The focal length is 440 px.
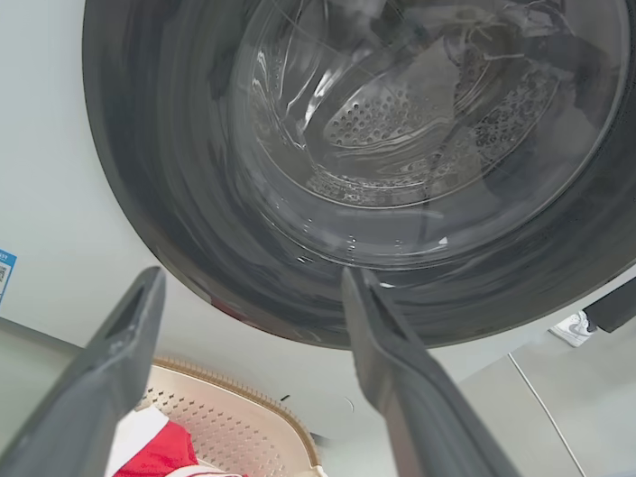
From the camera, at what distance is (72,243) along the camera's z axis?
15.92 inches

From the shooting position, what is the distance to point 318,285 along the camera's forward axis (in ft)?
1.418

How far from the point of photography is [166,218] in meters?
0.368

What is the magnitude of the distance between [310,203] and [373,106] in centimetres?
9.9

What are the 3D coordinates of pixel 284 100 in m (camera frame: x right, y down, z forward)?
(-0.028, -0.114, 0.370)

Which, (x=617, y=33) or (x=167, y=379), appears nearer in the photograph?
(x=617, y=33)

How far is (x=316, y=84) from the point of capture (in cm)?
37.5

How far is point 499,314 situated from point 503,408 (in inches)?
37.51

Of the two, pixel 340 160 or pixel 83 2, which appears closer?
pixel 83 2

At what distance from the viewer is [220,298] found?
41.4 cm

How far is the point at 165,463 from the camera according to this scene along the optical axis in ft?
1.400

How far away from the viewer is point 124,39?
0.290 metres

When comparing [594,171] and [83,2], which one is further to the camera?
[594,171]

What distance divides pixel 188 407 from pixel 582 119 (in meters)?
0.458

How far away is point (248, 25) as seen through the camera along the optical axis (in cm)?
30.9

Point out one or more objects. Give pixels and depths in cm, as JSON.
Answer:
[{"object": "basket", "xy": [250, 440], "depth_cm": 50.1}]

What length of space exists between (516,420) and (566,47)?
1.170 metres

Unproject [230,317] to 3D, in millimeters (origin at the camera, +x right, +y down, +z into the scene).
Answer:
(-87, 80, 432)
